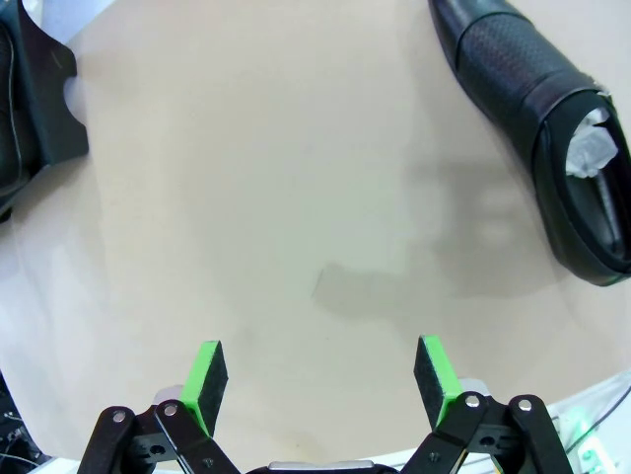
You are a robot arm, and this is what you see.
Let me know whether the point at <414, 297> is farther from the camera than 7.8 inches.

yes

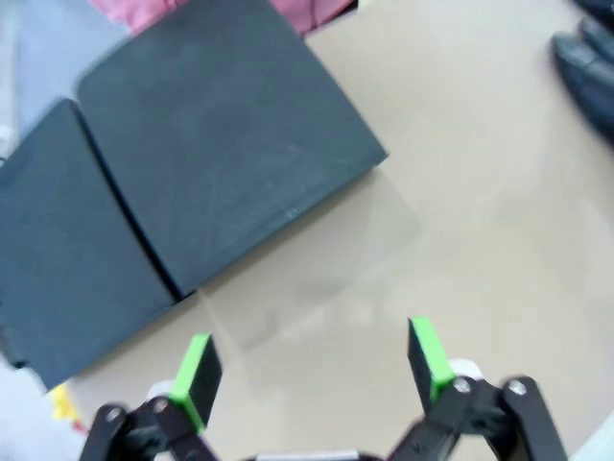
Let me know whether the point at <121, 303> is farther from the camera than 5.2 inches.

yes

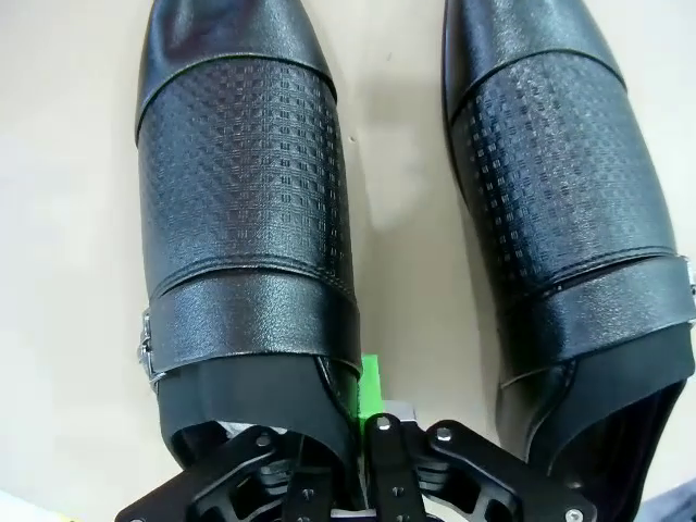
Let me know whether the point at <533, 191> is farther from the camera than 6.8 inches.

no

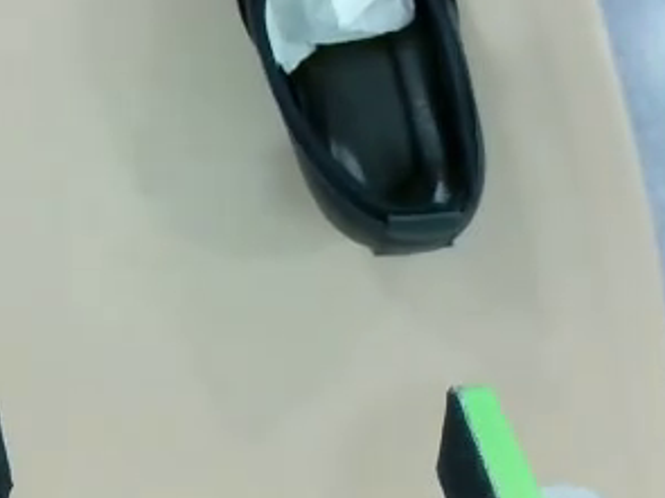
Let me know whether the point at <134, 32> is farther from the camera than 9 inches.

yes

